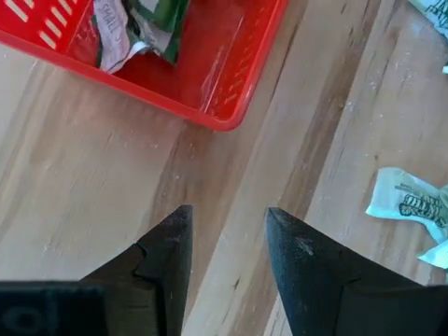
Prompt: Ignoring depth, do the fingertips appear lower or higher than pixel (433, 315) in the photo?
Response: Higher.

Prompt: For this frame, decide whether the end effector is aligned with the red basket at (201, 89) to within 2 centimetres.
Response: Nope.

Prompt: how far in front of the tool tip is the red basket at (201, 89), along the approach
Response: Around 0.084 metres.

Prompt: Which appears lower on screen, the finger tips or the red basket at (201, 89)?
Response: The finger tips.

